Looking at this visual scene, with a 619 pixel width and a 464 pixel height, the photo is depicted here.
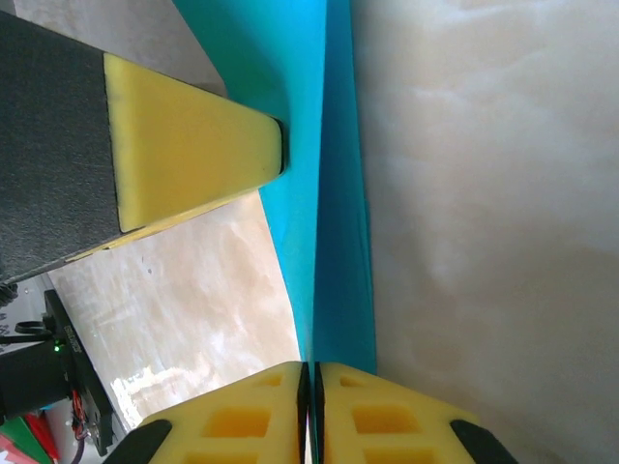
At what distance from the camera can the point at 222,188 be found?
0.087m

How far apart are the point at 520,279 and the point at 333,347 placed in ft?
0.162

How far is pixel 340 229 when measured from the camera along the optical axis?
0.093 meters

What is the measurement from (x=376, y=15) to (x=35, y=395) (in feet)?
1.427

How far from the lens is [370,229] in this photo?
9.2 centimetres

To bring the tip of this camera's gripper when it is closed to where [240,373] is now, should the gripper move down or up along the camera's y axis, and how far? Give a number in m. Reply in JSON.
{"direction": "down", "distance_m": 0.020}

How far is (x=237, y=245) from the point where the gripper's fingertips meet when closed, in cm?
6.0

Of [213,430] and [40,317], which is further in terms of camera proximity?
[40,317]

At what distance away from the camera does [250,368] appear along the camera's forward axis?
14.5 cm

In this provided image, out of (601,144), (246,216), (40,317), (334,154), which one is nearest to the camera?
(601,144)

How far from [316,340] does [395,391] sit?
0.032 metres

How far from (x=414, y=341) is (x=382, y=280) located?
16 millimetres

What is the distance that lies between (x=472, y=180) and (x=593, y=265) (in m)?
0.024

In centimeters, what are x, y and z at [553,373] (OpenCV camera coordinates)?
(4.4, 2.5, 6.8)

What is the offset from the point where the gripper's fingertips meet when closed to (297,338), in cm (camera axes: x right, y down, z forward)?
(-0.4, -0.3, 2.6)

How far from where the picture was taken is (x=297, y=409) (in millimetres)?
70

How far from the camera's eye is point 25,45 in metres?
0.060

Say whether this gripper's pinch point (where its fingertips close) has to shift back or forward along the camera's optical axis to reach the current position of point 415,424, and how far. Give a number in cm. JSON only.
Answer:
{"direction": "back", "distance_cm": 2.9}

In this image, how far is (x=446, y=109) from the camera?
0.074m

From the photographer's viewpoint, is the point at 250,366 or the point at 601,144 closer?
the point at 601,144

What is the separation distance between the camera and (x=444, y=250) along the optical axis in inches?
3.12

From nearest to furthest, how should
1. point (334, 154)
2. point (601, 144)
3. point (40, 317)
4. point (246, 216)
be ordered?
point (601, 144) → point (334, 154) → point (246, 216) → point (40, 317)

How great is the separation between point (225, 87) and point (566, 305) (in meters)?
0.112

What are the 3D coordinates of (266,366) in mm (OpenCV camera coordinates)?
(-15, 47, 136)

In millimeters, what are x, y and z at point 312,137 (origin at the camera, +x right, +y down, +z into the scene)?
(1, -23, 90)

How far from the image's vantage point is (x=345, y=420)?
2.54 inches
